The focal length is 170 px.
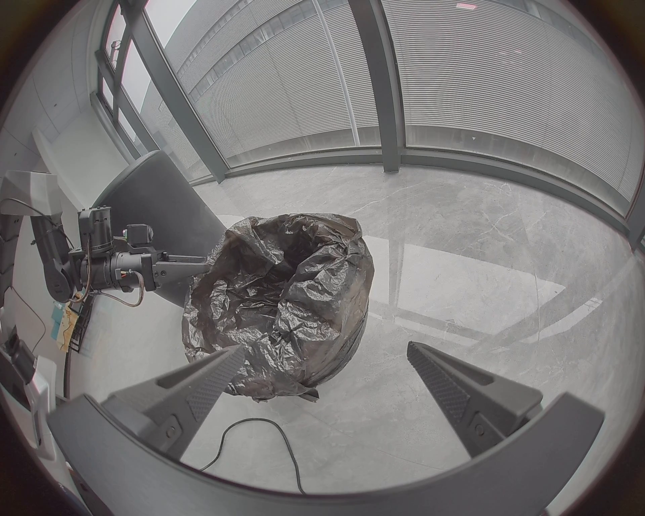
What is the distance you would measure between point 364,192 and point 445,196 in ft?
0.95

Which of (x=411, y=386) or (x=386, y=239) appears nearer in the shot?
(x=411, y=386)

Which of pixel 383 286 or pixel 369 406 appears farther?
pixel 383 286

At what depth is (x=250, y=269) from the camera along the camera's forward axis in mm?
281

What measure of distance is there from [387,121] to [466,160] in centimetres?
35.8

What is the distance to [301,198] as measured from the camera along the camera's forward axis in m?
0.73

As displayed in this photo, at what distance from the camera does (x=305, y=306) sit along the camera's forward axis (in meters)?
0.14

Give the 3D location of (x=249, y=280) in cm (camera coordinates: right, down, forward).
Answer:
(-12.3, 3.7, 28.2)

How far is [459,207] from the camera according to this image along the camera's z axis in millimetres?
442

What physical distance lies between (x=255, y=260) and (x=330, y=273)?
6.90 inches

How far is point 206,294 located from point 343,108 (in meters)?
0.91

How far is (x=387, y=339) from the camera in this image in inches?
12.78

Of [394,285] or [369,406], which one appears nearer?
[369,406]

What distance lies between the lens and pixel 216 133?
108.6cm

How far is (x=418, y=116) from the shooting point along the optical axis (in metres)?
0.53

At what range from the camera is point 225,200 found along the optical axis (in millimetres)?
1041

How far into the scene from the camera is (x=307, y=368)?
12.2cm

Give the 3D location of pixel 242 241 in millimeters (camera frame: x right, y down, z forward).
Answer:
(-124, -27, 254)

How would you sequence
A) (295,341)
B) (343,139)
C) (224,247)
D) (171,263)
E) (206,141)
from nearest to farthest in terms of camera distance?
(295,341)
(171,263)
(224,247)
(343,139)
(206,141)

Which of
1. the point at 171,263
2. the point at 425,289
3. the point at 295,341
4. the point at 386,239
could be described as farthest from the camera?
the point at 386,239

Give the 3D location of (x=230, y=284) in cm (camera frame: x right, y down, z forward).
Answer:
(-15.0, 4.2, 26.4)

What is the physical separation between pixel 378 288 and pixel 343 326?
285 millimetres

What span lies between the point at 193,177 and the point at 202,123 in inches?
40.85
